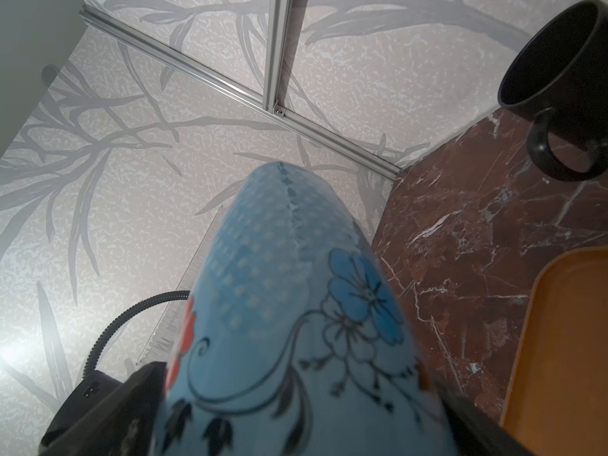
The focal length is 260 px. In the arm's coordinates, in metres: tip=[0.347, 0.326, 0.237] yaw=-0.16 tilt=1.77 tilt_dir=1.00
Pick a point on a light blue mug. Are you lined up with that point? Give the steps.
Light blue mug: pixel (297, 373)
Going straight down, the gripper lands: below the image
Error right in the image ≈ 0.023 m
Error up in the image ≈ -0.042 m (measured parallel to the ground, though from here the point appears above the landing spot)
Image right, in the arm's axes = (cos(yaw), sin(yaw)) = (cos(-0.16), sin(-0.16)) = (0.987, -0.159)
Image up, in the arm's axes = (-sin(yaw), cos(yaw)) = (0.159, 0.987)
Move = error right * image right + error up * image up = 0.023 * (0.987, -0.159) + (-0.042) * (0.159, 0.987) = (0.016, -0.045) m
New position = tip + move = (0.347, 0.326) + (0.016, -0.045) = (0.363, 0.281) m
Distance to move = sqrt(0.016^2 + (-0.045)^2) = 0.048 m
Lined up (within 0.02 m)? 0.048 >= 0.02, so no
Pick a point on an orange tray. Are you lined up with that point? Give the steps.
Orange tray: pixel (584, 399)
Going straight down, the gripper lands: below the image
Error right in the image ≈ 0.041 m
Error up in the image ≈ 0.086 m
Image right, in the arm's axes = (cos(yaw), sin(yaw)) = (cos(-0.16), sin(-0.16)) = (0.987, -0.159)
Image up, in the arm's axes = (-sin(yaw), cos(yaw)) = (0.159, 0.987)
Move = error right * image right + error up * image up = 0.041 * (0.987, -0.159) + 0.086 * (0.159, 0.987) = (0.054, 0.078) m
New position = tip + move = (0.347, 0.326) + (0.054, 0.078) = (0.401, 0.404) m
Distance to move = sqrt(0.054^2 + 0.078^2) = 0.095 m
Lined up (within 0.02 m)? 0.095 >= 0.02, so no
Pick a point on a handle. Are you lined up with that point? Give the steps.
Handle: pixel (543, 158)
Going straight down, the gripper lands: below the image
Error right in the image ≈ 0.192 m
Error up in the image ≈ 0.123 m
Image right, in the arm's axes = (cos(yaw), sin(yaw)) = (cos(-0.16), sin(-0.16)) = (0.987, -0.159)
Image up, in the arm's axes = (-sin(yaw), cos(yaw)) = (0.159, 0.987)
Move = error right * image right + error up * image up = 0.192 * (0.987, -0.159) + 0.123 * (0.159, 0.987) = (0.209, 0.091) m
New position = tip + move = (0.347, 0.326) + (0.209, 0.091) = (0.556, 0.417) m
Distance to move = sqrt(0.209^2 + 0.091^2) = 0.228 m
Lined up (within 0.02 m)? 0.228 >= 0.02, so no
